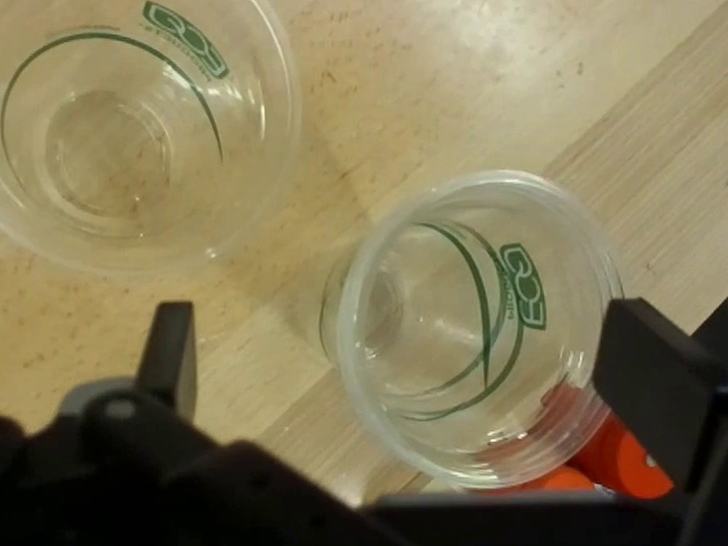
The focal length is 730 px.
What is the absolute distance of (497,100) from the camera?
358 mm

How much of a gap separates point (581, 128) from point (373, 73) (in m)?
0.112

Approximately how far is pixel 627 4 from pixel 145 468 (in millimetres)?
368

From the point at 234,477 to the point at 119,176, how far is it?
231 mm

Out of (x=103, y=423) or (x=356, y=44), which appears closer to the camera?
(x=103, y=423)

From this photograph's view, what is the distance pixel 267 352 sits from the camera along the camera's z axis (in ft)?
1.043

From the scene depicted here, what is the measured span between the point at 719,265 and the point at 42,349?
1.131ft

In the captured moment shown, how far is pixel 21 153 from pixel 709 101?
13.39 inches

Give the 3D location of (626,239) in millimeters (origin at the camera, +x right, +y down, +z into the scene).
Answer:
(132, -17, 390)

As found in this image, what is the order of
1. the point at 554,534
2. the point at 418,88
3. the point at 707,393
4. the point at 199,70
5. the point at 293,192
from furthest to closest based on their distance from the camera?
the point at 418,88
the point at 293,192
the point at 199,70
the point at 707,393
the point at 554,534

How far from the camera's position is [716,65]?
1.336 feet

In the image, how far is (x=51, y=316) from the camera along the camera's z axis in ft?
0.927

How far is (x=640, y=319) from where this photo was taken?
0.152 meters

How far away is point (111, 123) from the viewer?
11.41 inches

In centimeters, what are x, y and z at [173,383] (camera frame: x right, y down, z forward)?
(-3.2, 1.9, 12.1)

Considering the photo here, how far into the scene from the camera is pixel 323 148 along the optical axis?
0.325 meters

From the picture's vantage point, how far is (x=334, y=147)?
32.7 centimetres

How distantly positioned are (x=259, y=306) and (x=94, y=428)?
0.702 ft

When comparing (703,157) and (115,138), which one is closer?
(115,138)

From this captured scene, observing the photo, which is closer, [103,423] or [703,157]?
[103,423]

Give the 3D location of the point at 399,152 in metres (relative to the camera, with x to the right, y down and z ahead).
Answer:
(0.016, -0.055, 0.340)

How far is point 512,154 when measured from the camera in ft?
1.189

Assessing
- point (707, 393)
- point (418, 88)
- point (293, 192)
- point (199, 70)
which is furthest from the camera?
point (418, 88)
